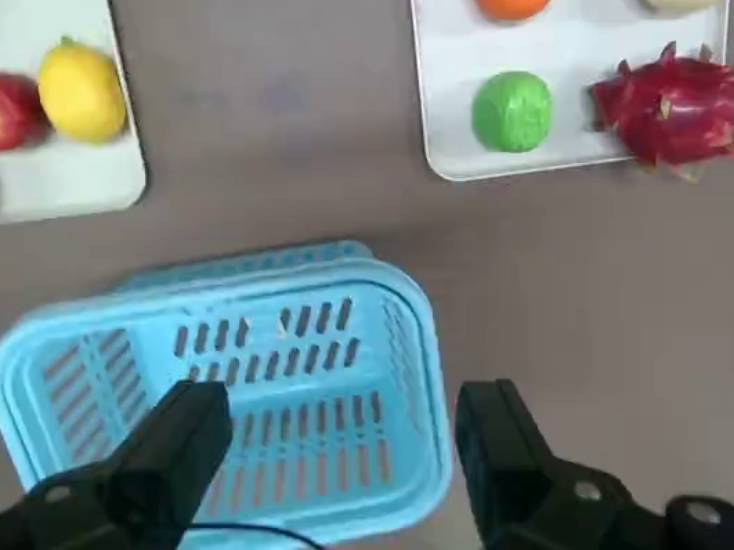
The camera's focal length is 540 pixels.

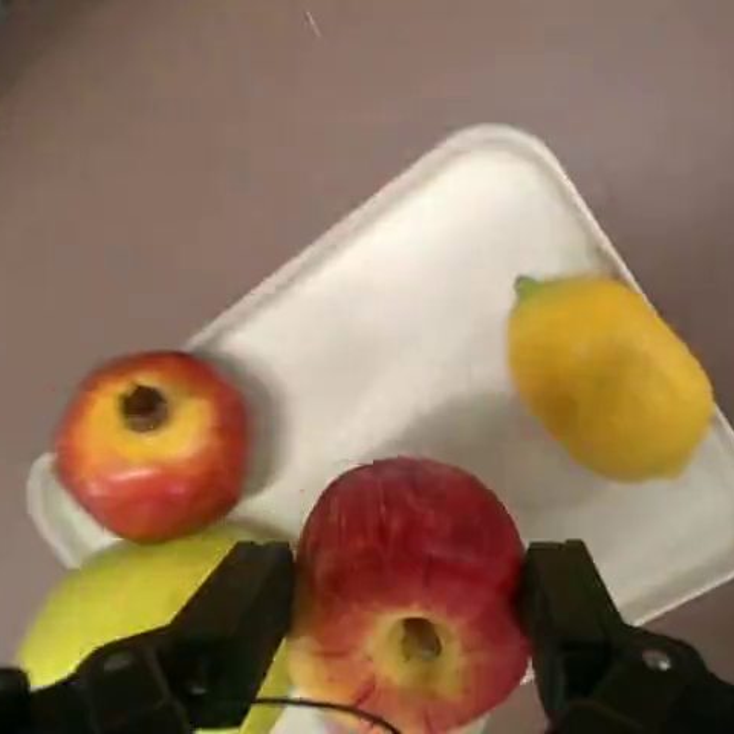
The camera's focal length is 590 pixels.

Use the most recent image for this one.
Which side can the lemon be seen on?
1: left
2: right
2
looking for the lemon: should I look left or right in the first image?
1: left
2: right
1
